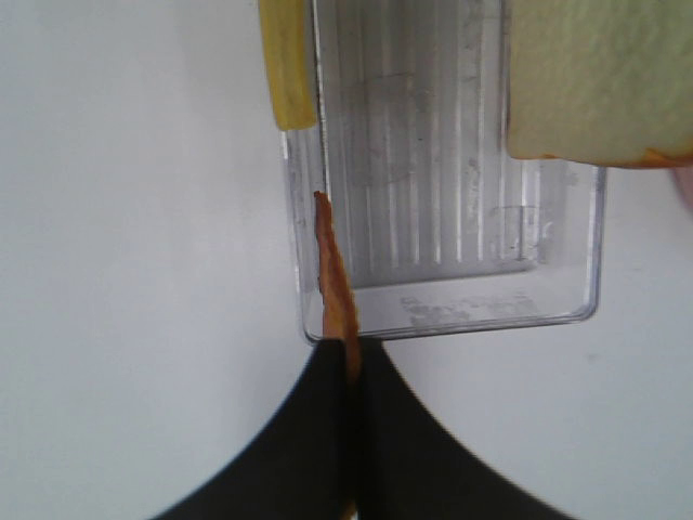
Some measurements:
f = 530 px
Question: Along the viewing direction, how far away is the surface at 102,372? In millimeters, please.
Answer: Roughly 284 mm.

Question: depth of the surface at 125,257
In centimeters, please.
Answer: The depth is 26.9 cm.

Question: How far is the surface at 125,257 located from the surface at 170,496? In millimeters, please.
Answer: It comes to 142 mm.

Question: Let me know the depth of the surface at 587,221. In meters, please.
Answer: 0.279 m or so.

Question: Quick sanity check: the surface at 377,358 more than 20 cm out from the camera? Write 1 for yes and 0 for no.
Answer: 0

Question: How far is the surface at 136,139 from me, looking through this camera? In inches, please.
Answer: That's 10.0 in.

